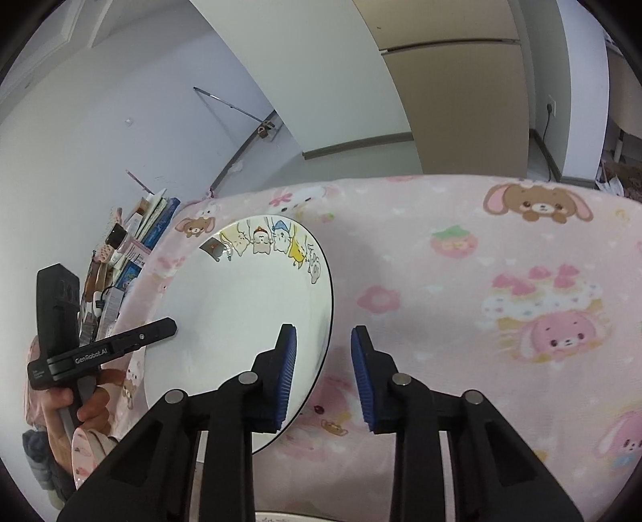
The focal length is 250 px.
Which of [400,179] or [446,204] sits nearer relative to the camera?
[446,204]

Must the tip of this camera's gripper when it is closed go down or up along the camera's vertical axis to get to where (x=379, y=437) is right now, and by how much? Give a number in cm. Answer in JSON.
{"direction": "down", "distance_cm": 5.4}

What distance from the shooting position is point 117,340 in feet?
0.47

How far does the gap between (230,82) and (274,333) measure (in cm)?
336.1

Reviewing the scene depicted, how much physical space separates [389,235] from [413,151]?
1.42 meters

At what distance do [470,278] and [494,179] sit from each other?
0.308 feet

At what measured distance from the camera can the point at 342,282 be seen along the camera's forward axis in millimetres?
172

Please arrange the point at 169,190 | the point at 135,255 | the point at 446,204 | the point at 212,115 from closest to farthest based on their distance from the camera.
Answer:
the point at 446,204 < the point at 135,255 < the point at 169,190 < the point at 212,115

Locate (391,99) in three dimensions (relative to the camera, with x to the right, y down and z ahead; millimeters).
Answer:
(428, -1012, 1184)

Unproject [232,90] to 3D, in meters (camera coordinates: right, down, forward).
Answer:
(-1.102, -2.215, 2.356)

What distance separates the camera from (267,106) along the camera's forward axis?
9.370ft

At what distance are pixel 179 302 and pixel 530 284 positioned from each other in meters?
0.30

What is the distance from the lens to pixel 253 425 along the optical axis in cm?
6.3

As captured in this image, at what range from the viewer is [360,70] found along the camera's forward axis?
1068 mm

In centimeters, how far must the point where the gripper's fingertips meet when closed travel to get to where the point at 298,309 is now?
4.8

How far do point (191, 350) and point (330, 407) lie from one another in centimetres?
14.8

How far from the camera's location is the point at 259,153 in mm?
2402

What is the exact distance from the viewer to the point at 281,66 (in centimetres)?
113.8

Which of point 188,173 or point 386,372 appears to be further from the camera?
point 188,173

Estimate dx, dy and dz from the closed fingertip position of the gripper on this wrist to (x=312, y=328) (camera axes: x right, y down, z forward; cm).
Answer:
(-0.6, 0.2, 2.4)

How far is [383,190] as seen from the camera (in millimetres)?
198

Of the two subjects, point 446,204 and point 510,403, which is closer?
point 510,403

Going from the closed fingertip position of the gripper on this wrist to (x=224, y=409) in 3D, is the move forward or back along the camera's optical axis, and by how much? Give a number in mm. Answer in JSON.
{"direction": "back", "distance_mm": 69}

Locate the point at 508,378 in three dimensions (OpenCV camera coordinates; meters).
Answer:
(0.098, 0.057, 0.090)

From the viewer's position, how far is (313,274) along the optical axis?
162 mm

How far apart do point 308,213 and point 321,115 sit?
5.135 ft

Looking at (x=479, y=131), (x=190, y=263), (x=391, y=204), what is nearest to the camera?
(x=391, y=204)
